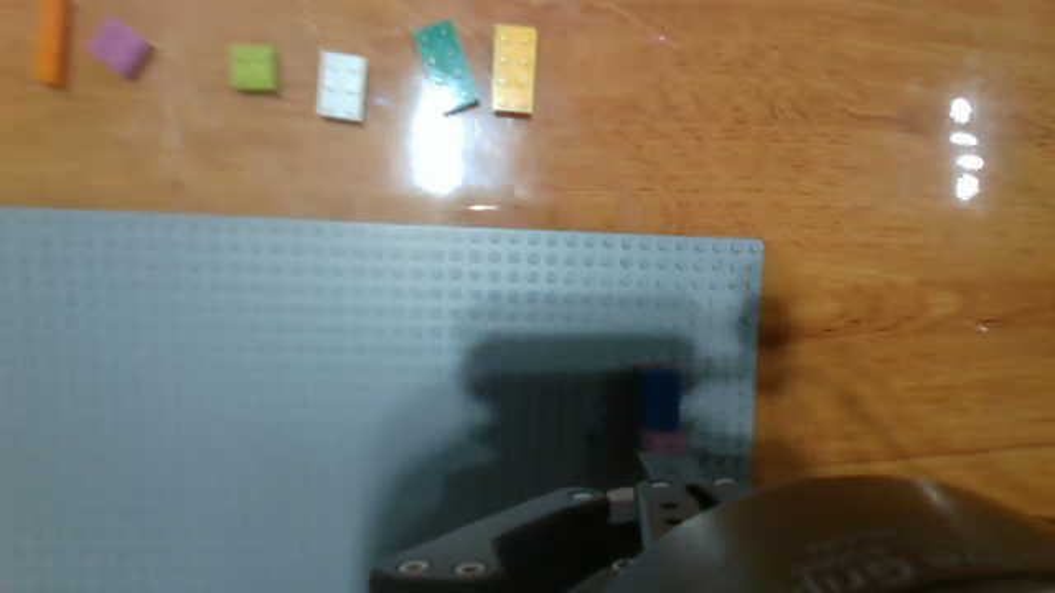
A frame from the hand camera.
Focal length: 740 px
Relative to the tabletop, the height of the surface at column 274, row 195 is 0.000 meters.
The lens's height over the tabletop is 0.312 meters.
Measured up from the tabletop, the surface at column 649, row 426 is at 0.024 meters.
